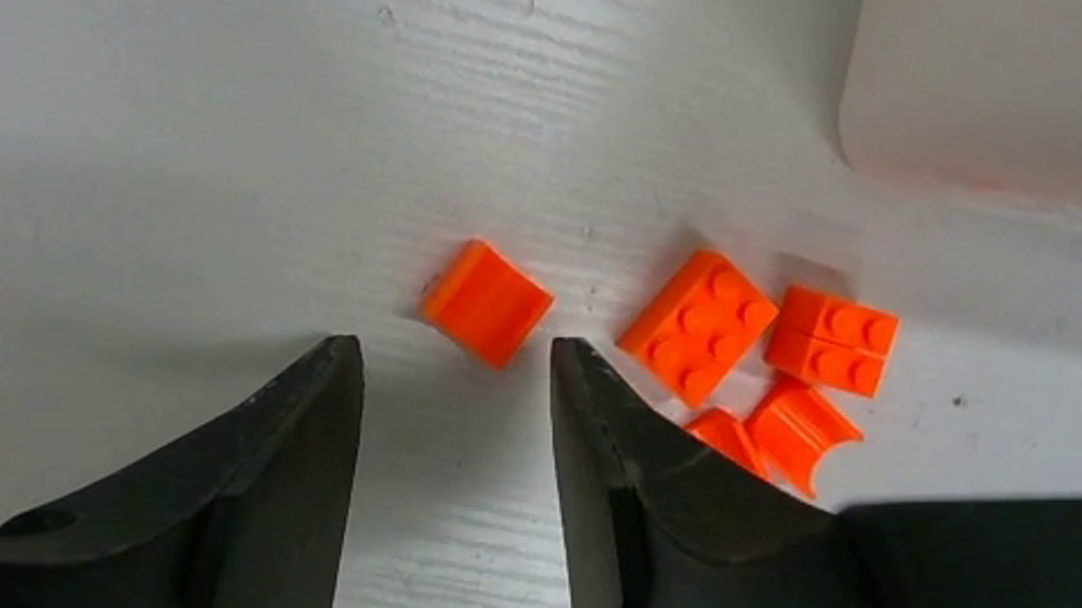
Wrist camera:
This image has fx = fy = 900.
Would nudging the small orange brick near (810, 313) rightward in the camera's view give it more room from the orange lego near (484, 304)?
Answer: Yes
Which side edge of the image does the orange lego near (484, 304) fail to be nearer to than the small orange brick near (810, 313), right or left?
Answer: Right
